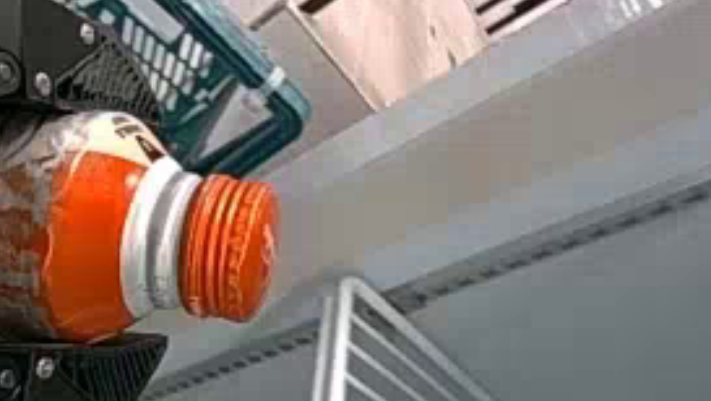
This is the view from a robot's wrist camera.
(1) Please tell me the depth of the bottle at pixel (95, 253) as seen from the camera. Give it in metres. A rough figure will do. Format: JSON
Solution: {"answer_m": 0.15}
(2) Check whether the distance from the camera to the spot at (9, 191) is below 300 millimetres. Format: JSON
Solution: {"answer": true}
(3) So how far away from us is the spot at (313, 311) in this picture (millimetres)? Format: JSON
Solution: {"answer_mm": 325}
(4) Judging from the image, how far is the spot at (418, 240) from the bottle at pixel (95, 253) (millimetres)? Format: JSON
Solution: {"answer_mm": 172}
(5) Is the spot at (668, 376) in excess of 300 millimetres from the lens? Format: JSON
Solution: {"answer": true}
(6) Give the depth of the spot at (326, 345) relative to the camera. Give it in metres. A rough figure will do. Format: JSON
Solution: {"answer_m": 0.26}
